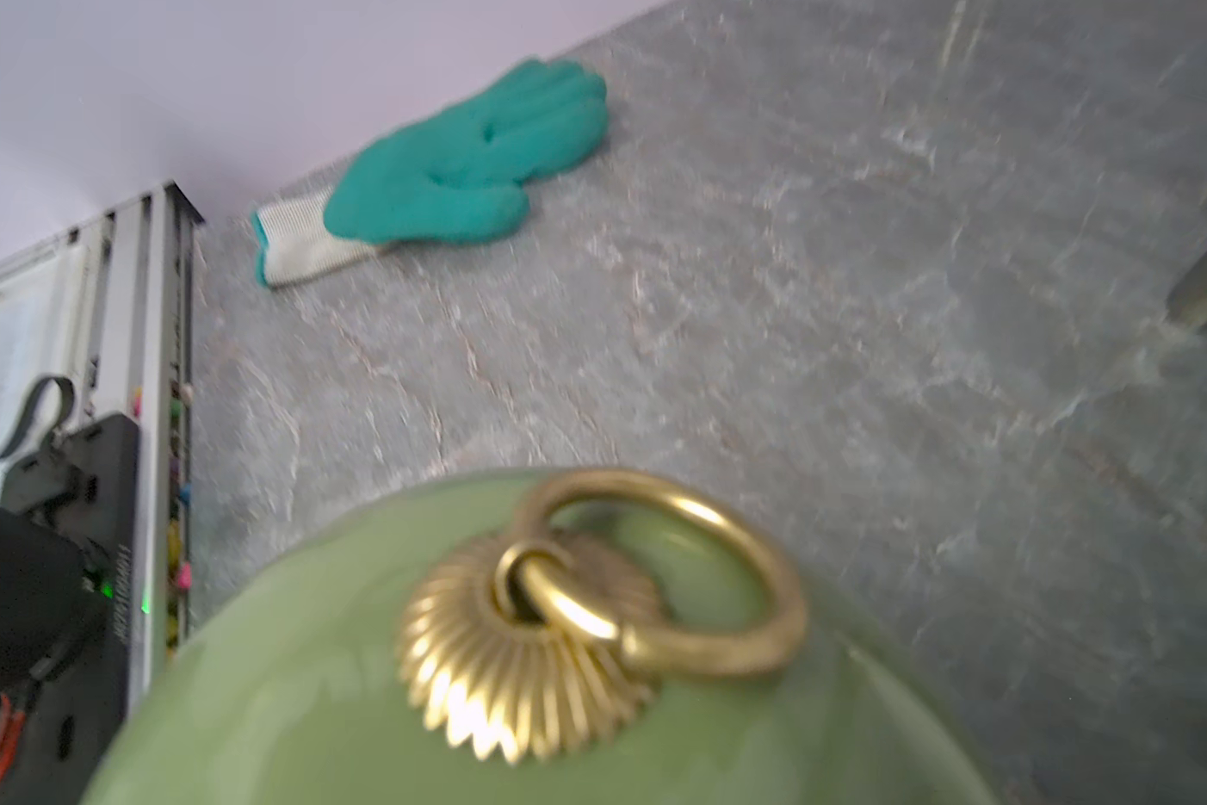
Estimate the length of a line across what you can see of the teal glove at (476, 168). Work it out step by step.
Physical span ≈ 16.2 cm
Edges: (347, 238), (604, 100)
Span in pixels = √((604 - 347)² + (238 - 100)²) = 292 px
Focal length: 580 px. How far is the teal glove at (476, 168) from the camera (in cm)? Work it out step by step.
Depth = focal length × physical span / span in pixels = 580 × 16.2 / 292 = 32.2 cm
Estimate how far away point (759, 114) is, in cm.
31.6
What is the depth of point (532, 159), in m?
0.33
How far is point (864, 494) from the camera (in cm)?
20.1
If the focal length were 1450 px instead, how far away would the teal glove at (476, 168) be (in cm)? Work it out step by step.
Depth = focal length × physical span / span in pixels = 1450 × 16.2 / 292 = 80.4 cm
